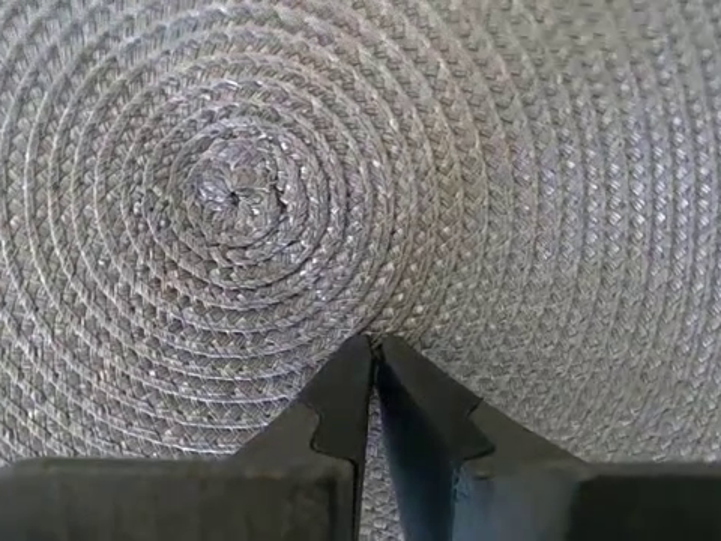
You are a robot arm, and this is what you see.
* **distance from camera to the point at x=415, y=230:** 0.121 m
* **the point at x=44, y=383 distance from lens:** 0.113 m
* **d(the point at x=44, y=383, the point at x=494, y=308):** 0.114 m
